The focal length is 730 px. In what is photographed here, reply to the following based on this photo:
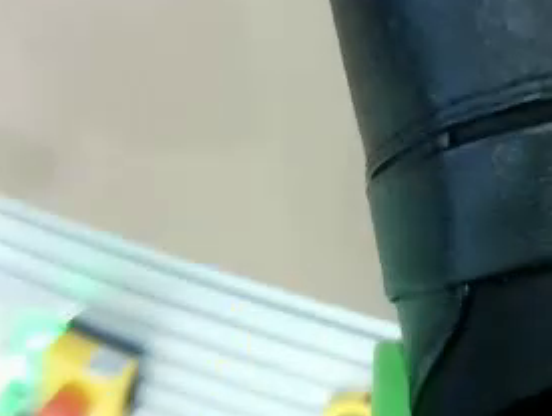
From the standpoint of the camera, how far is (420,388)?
11.0 centimetres

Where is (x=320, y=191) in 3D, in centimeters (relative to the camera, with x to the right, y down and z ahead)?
(2.3, -0.8, 38.2)

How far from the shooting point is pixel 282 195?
389 mm

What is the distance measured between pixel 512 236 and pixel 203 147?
1.012 ft

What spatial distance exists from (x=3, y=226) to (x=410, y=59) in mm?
609

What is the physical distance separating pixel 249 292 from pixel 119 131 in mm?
225

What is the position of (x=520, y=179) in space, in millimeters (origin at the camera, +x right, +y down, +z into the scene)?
(32, -4, 92)

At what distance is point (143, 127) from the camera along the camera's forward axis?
398 mm

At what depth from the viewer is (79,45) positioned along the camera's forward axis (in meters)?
0.391

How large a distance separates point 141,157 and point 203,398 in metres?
0.315

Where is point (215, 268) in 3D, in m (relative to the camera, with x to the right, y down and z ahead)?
(-0.035, 0.034, 0.419)

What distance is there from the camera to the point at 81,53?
393 millimetres

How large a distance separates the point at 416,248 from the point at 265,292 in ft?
1.580

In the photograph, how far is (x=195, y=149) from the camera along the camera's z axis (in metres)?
0.394

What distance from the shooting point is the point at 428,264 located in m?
0.105

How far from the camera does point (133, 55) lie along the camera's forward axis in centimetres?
38.3

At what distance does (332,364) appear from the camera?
23.30 inches
